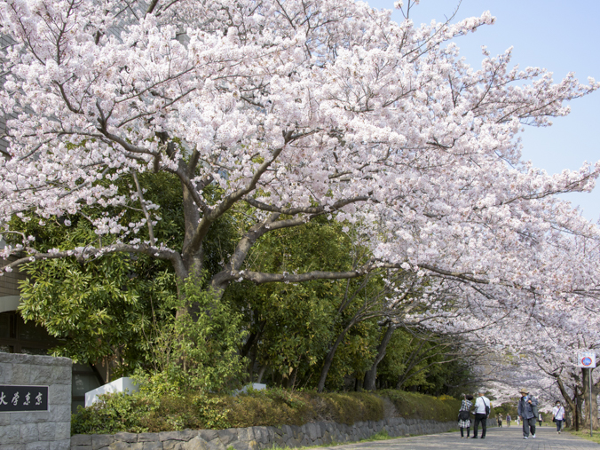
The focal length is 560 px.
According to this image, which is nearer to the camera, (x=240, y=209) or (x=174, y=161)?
(x=174, y=161)

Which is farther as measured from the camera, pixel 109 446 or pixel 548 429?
pixel 548 429

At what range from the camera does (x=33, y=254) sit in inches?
373

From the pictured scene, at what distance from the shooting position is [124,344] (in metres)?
10.9

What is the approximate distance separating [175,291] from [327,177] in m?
4.16

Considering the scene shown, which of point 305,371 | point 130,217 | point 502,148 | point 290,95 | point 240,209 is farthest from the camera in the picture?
point 305,371

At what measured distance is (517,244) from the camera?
9.48 meters

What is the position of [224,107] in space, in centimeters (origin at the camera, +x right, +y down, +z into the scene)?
(-112, -173, 824)

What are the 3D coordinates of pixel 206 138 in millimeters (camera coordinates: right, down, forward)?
(-1270, -1167, 7546)

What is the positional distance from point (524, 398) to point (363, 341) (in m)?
7.39

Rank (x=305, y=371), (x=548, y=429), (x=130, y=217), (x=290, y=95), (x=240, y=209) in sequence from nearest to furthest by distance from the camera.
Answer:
(x=290, y=95)
(x=130, y=217)
(x=240, y=209)
(x=305, y=371)
(x=548, y=429)

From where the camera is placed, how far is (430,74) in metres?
8.00

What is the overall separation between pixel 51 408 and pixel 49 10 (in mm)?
4780

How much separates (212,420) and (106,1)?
342 inches

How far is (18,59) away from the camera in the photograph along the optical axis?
7.96 metres

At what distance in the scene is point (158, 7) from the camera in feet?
39.3

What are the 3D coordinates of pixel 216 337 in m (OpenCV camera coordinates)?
(-1.58, 2.12, 10.46)

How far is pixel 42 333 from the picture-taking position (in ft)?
42.2

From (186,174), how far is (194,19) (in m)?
6.43

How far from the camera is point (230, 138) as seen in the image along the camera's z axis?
767 cm

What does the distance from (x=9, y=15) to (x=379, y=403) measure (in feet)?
49.8

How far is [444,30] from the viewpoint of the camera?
30.7ft

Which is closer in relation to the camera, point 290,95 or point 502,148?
point 290,95
